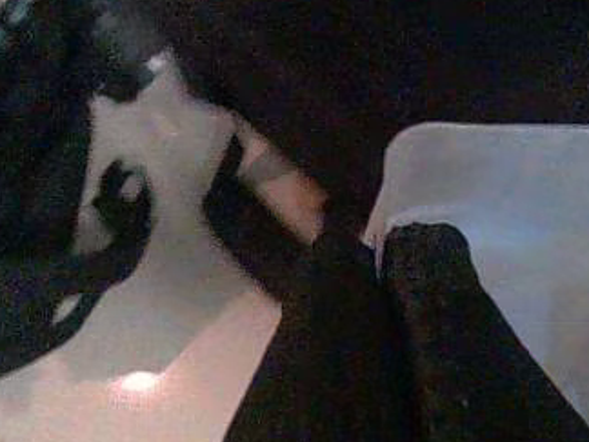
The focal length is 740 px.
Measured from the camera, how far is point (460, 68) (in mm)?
419

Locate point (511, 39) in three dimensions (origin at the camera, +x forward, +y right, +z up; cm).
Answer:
(41.4, 12.3, 10.4)

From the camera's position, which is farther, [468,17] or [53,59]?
[53,59]

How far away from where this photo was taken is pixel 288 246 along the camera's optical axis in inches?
24.47

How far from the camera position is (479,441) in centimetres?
5.9

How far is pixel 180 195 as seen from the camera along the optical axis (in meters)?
0.667

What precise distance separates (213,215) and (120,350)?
0.147m

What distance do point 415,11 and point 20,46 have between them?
33.7 centimetres

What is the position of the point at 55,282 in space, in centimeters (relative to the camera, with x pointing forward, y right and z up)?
(50.3, -16.1, -4.1)

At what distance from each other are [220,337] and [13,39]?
0.997 ft

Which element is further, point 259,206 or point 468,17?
point 259,206

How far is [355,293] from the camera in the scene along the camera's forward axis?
0.078 m

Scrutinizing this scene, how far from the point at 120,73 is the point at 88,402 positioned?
11.59 inches

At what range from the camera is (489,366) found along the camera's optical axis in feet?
0.215

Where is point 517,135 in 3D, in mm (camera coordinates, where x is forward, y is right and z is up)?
(110, 34, 13)

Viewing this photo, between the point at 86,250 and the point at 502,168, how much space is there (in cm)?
56.8

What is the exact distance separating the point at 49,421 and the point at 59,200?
23.8 centimetres

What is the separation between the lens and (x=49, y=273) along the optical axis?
502 millimetres

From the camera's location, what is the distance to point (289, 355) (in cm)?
7.1

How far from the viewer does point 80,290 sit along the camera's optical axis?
1.715 ft
